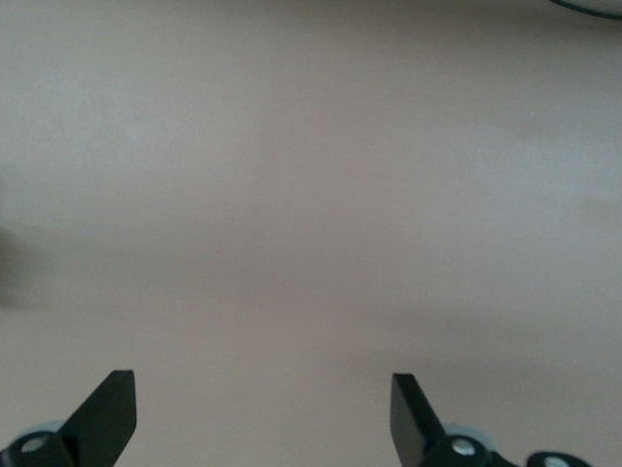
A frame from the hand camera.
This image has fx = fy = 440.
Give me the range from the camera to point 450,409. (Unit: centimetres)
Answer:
62.0cm.
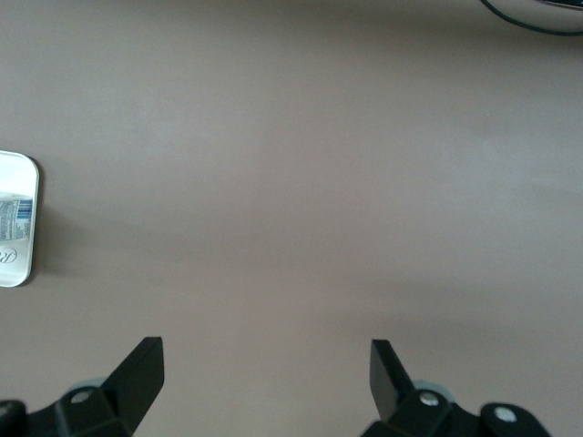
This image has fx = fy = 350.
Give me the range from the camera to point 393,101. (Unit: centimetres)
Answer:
56.8cm.
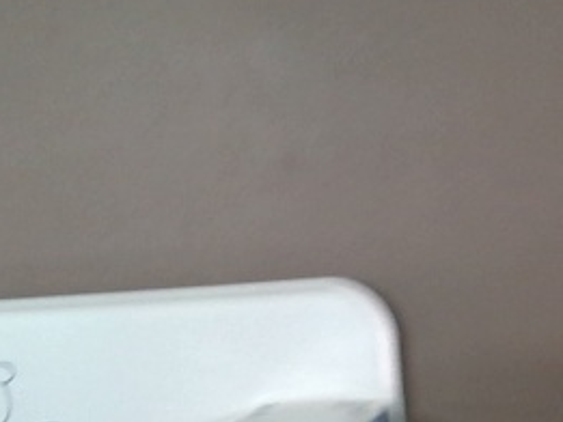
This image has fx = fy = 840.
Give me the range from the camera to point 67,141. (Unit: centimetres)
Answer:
48.5cm.
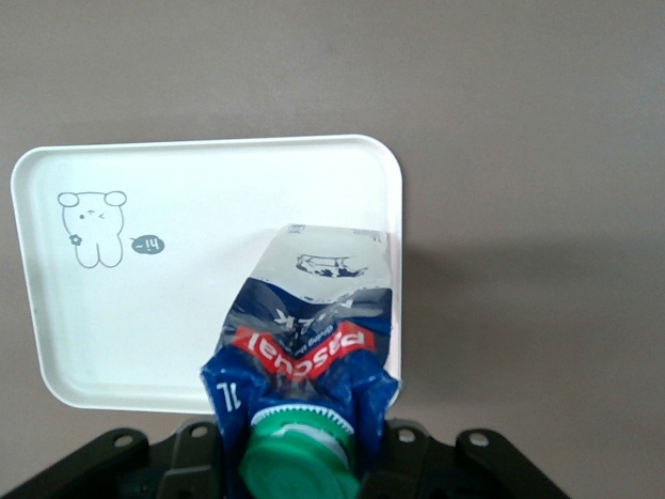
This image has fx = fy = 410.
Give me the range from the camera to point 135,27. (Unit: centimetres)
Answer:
31.0cm.
